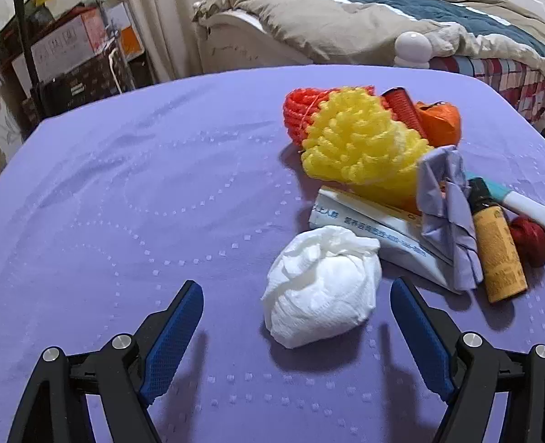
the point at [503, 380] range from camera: 2.0 inches
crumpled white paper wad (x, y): [322, 285]
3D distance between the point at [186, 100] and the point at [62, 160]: 6.8 inches
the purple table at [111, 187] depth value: 8.4 inches
